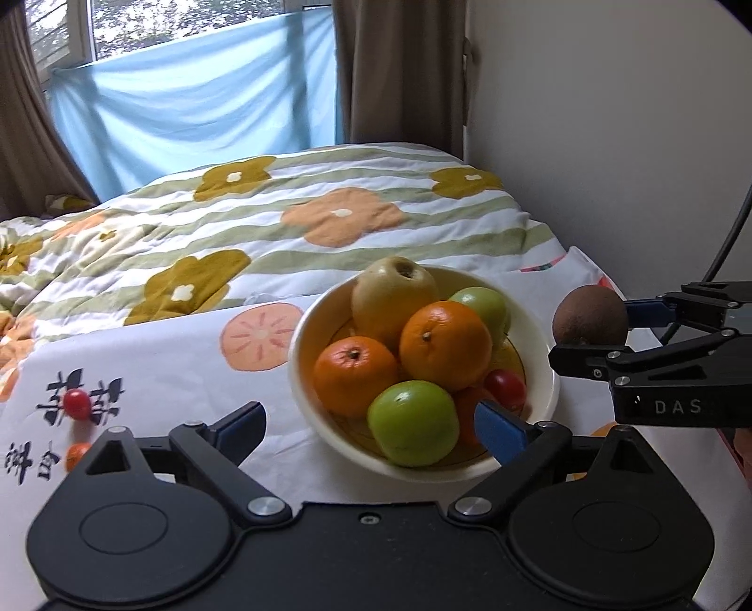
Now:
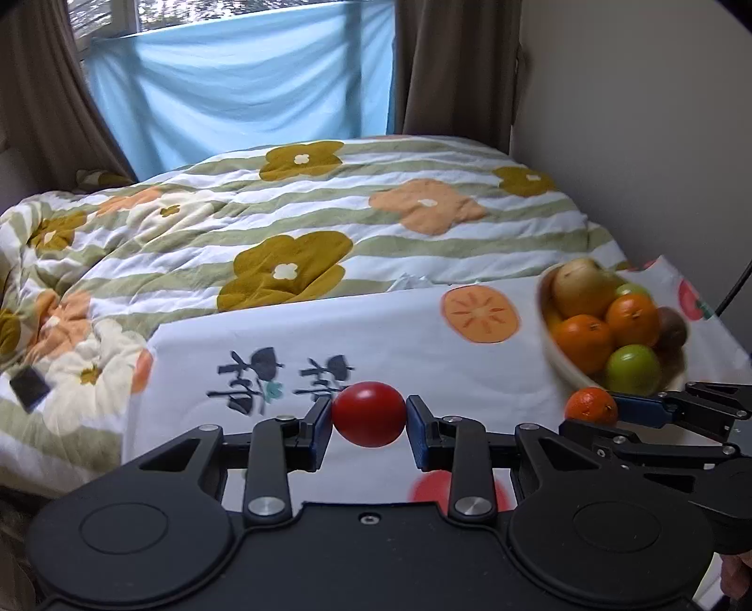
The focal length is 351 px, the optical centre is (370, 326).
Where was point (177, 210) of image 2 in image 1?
[114, 235]
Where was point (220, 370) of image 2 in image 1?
[48, 387]
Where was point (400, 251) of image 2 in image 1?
[293, 266]
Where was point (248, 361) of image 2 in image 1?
[65, 380]
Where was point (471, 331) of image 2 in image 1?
[240, 357]
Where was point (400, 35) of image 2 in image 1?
[340, 42]
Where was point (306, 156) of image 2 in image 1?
[238, 174]
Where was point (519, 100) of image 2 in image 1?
[470, 98]
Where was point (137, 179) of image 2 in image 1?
[98, 202]
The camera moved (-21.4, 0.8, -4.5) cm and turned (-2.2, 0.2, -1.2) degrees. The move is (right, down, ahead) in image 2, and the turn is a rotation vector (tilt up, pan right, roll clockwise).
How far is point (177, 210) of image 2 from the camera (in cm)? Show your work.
Match in image 1: (114, 235)
Lens distortion: too large to triangulate
Depth ≈ 84.0 cm
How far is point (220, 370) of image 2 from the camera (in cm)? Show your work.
Match in image 1: (48, 387)
Lens distortion: too large to triangulate
Depth ≈ 30.1 cm
